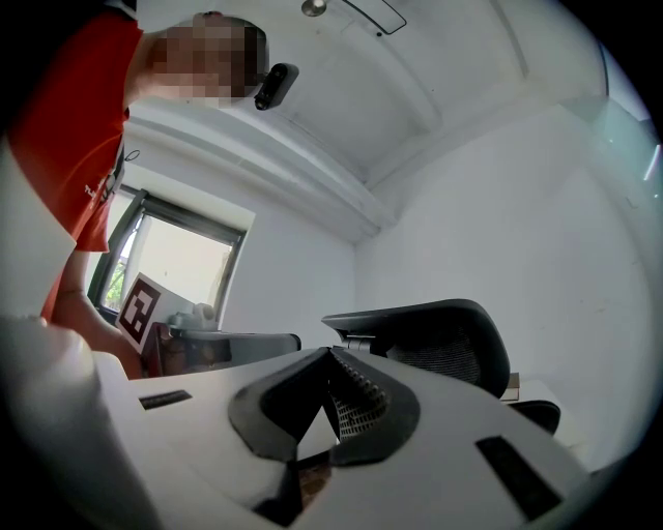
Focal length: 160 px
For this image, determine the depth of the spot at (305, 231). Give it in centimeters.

136.2 centimeters

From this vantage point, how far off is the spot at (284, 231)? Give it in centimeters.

120.2 centimeters

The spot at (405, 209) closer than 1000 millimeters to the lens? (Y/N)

N

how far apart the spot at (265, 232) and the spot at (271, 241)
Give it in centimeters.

8.3 centimeters

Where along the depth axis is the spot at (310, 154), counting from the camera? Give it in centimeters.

91.6 centimeters

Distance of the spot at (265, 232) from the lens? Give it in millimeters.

1084 millimeters

